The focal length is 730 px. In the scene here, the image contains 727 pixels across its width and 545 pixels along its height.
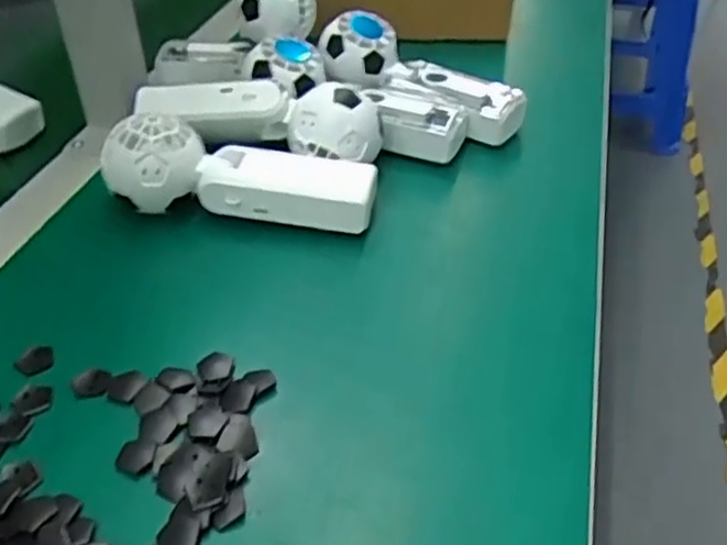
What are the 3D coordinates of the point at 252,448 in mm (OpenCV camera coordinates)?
(-52, 82, 339)

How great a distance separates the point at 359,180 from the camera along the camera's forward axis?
1.484ft

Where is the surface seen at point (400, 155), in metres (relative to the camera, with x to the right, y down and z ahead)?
(0.027, -0.085, 0.529)

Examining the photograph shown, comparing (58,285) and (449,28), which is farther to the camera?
(449,28)

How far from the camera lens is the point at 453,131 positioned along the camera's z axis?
0.510 m

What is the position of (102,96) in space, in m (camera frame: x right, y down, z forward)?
(-0.197, -0.133, 0.549)

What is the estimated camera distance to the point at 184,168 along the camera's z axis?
17.94 inches

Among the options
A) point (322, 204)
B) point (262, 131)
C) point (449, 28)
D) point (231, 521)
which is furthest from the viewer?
point (449, 28)

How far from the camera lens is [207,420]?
352 millimetres

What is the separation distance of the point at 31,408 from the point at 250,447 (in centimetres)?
11.2

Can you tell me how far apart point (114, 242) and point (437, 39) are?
38.1cm

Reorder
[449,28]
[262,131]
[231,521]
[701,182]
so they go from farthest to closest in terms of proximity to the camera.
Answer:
1. [701,182]
2. [449,28]
3. [262,131]
4. [231,521]

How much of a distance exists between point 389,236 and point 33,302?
0.784 feet

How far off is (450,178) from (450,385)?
0.149 m

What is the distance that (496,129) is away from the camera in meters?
0.535

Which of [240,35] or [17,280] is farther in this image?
[240,35]

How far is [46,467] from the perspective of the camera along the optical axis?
0.332 m

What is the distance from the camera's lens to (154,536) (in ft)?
1.007

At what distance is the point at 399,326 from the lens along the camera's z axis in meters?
0.504

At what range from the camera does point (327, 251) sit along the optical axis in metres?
0.471

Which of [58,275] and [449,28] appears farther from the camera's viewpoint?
[449,28]

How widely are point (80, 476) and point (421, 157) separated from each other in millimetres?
313

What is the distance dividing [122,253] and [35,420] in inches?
6.15
